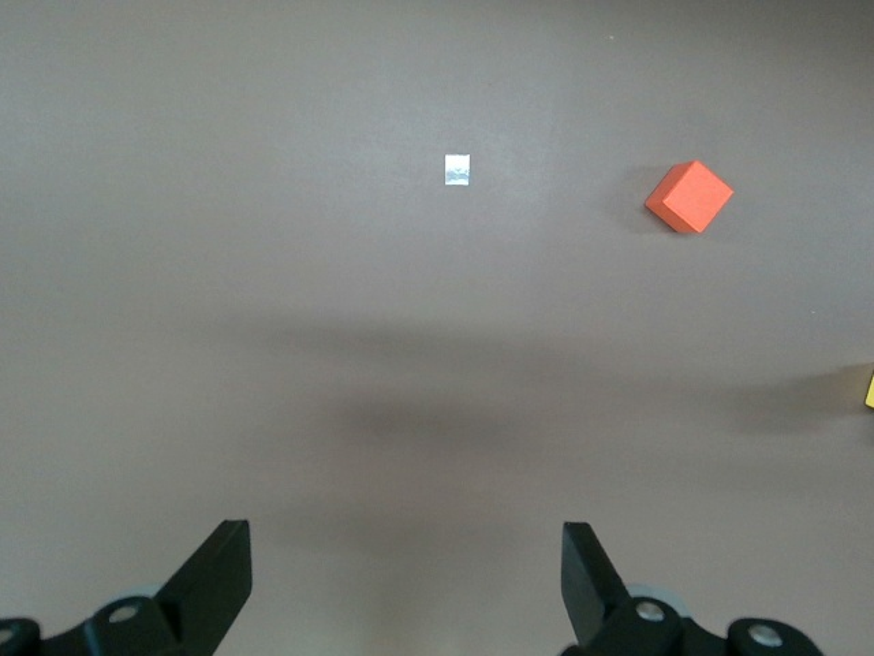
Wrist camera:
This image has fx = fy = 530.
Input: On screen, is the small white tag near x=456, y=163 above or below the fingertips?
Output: Above.
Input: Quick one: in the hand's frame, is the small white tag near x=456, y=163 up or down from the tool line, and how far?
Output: 7.9 in up.
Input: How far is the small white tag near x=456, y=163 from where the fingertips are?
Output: About 17.4 in.
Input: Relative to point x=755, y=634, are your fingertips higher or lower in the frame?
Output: Higher.
